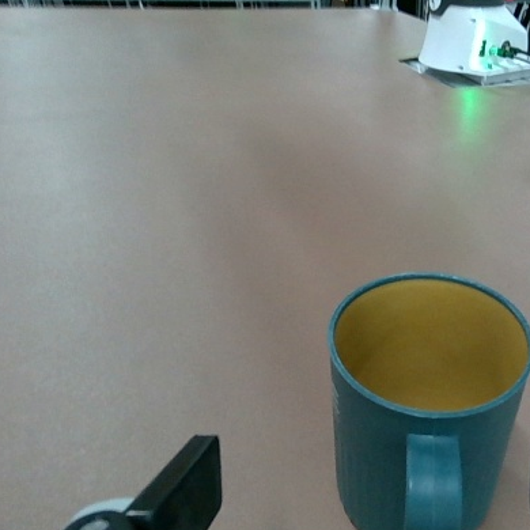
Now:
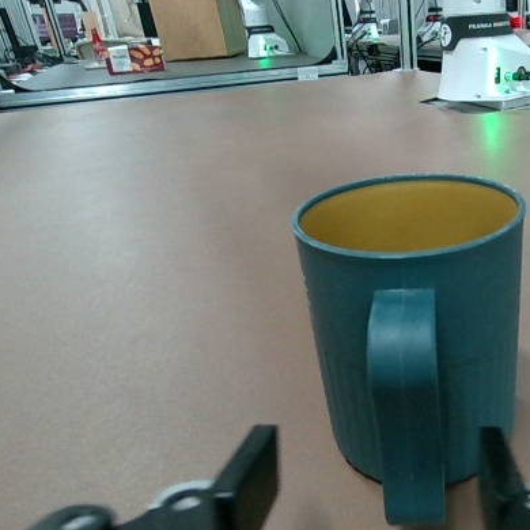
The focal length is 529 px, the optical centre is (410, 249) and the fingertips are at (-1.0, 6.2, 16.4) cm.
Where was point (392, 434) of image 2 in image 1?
out of view
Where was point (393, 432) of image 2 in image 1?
out of view
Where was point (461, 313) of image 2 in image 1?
[476, 444]
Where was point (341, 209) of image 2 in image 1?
[367, 314]
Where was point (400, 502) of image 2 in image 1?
out of view
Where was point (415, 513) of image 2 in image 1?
out of view
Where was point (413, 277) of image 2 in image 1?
[442, 427]
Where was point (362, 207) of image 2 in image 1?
[385, 308]
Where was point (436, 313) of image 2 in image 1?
[461, 458]
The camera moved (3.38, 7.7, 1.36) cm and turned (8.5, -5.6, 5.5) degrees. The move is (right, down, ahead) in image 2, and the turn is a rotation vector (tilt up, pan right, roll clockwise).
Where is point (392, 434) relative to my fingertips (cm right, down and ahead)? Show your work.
Same point in image 1: out of view, so can't triangulate
Estimated depth ≈ 14.5 cm
Right of the camera = (x - centre x) × depth / focal length = (392 - 410) × 14.5 / 529 = -0.5 cm
Down from the camera = (y - centre y) × depth / focal length = (434 - 249) × 14.5 / 529 = 5.1 cm
From the fingertips = (right, down, depth) - fingertips = (-0.5, 5.1, 14.5) - (-1.0, 6.2, 16.4) = (0.5, -1.1, -1.9) cm
Between the fingers? maybe
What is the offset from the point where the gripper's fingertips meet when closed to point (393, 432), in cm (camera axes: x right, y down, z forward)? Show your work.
Same point in image 1: out of view, so can't triangulate
Estimated depth ≈ 14.5 cm
Right of the camera = (x - centre x) × depth / focal length = (393 - 410) × 14.5 / 529 = -0.5 cm
Down from the camera = (y - centre y) × depth / focal length = (432 - 249) × 14.5 / 529 = 5.0 cm
From the fingertips = (right, down, depth) - fingertips = (-0.5, 5.0, 14.5) - (-1.0, 6.2, 16.4) = (0.5, -1.2, -1.9) cm
Between the fingers? maybe
